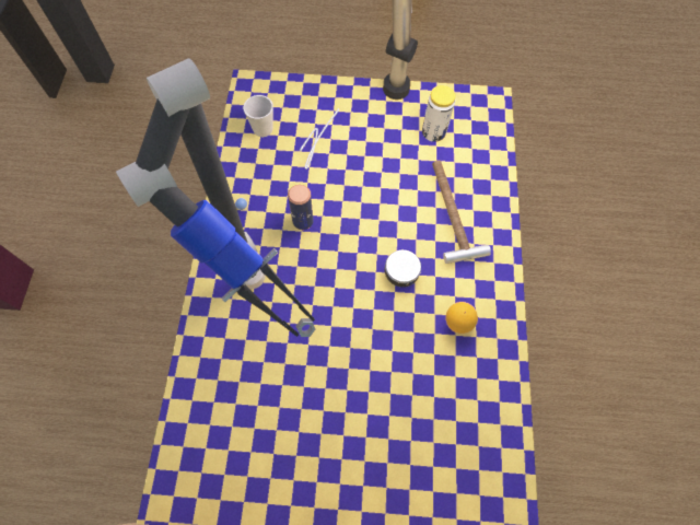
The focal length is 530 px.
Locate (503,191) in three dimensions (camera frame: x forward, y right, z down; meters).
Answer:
(1.381, 0.399, -0.183)

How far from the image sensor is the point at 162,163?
0.674 metres

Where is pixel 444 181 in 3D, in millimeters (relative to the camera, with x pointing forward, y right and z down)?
(1362, 242, -209)

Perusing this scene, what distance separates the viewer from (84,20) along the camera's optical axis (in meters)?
2.373

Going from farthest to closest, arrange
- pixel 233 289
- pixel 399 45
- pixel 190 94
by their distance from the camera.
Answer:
pixel 399 45 → pixel 233 289 → pixel 190 94

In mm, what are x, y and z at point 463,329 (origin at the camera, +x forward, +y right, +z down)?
(1179, 251, 149)

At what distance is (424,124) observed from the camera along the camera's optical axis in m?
1.405

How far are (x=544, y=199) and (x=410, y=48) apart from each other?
130.3 cm

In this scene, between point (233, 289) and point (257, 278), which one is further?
point (257, 278)

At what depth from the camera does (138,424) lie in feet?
6.483

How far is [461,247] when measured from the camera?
129.3cm

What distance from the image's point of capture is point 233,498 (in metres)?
1.078

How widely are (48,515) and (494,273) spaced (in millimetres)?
1731

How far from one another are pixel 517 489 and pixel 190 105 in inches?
37.68

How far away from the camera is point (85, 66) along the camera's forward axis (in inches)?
99.53

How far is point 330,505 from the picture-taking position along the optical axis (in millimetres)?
1075

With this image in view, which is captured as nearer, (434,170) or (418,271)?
(418,271)

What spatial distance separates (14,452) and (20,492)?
14.5 cm

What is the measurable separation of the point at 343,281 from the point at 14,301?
1.560 m

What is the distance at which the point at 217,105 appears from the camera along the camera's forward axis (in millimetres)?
2586

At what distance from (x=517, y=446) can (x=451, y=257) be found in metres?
0.443

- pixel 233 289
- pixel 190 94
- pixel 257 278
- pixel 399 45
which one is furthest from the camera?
pixel 399 45
